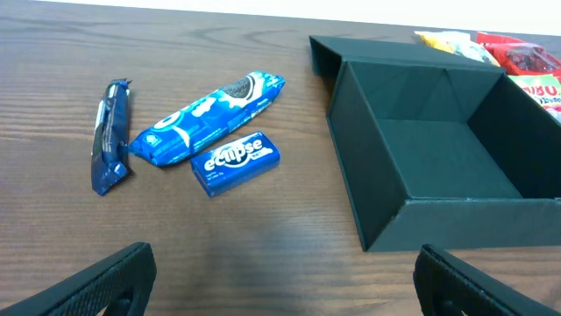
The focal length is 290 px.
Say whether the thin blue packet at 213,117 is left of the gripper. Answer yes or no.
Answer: yes
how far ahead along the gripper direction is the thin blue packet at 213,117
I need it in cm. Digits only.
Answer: 20.1
